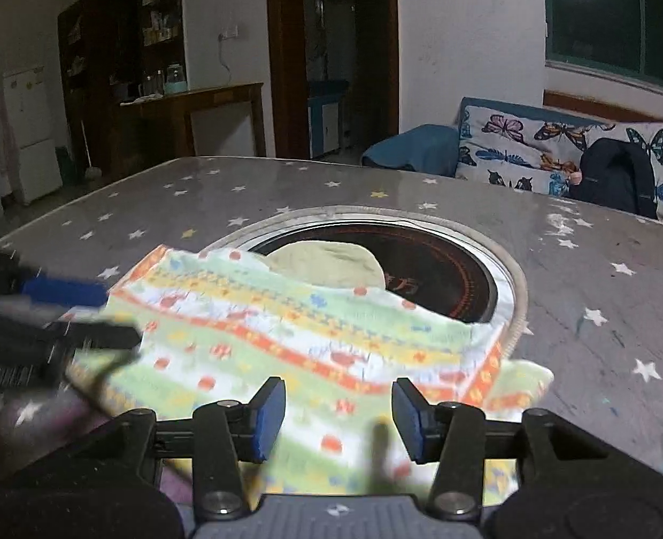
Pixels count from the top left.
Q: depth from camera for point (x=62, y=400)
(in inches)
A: Roughly 8.3 in
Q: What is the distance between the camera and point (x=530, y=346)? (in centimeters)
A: Roughly 24.5 cm
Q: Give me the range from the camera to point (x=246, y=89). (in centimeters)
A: Roughly 233.9 cm
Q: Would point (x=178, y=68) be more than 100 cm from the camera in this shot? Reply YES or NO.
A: YES
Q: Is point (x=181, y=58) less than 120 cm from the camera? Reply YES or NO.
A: NO
